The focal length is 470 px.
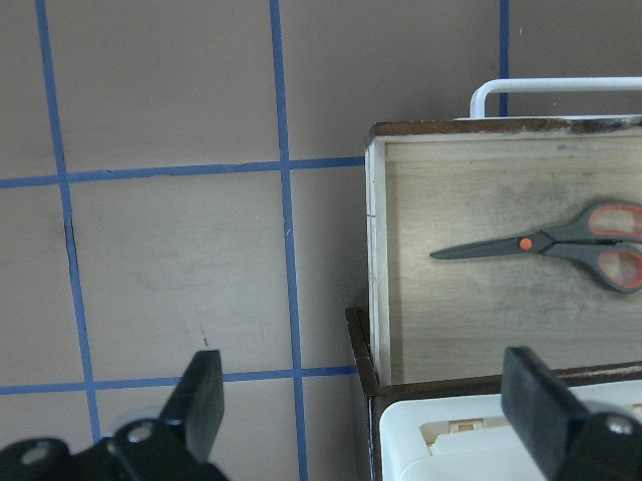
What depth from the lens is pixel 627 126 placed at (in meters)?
0.335

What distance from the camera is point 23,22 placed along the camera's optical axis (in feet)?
1.583

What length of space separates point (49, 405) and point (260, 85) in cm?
43.9

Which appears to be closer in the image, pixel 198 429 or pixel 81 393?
pixel 198 429

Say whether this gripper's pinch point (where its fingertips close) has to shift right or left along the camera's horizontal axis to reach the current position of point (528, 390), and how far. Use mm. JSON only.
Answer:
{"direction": "right", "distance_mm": 41}

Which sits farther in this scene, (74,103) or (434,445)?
(74,103)

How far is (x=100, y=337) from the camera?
532mm

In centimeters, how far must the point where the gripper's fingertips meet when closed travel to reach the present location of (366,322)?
32.2

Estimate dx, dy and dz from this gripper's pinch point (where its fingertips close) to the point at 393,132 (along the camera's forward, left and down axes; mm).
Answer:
(170, -34, -113)

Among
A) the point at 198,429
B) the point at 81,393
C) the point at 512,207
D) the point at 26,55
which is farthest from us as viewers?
the point at 81,393

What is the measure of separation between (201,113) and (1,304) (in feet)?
1.022

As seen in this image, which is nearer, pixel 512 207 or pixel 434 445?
pixel 434 445

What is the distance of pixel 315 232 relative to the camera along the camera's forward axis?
52.1 centimetres

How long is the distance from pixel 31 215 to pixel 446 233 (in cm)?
44.0

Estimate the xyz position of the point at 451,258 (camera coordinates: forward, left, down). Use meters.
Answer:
(0.399, -0.105, 0.016)

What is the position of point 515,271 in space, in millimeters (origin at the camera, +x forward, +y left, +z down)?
(404, -160, 27)

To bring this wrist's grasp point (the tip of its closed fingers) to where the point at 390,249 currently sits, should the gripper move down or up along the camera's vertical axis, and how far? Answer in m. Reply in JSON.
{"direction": "up", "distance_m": 0.030}

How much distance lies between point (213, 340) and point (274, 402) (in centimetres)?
10.2

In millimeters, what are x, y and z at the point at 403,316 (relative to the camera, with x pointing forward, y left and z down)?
(405, -64, 66)

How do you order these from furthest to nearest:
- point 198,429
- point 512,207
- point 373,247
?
point 512,207 → point 373,247 → point 198,429

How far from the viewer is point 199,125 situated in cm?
50.2

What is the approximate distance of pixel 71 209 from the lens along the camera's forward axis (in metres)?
0.511

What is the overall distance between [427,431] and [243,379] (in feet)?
1.000

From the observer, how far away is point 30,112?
49.5cm

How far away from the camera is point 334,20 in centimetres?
49.0

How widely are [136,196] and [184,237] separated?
0.220 ft

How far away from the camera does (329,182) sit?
514mm
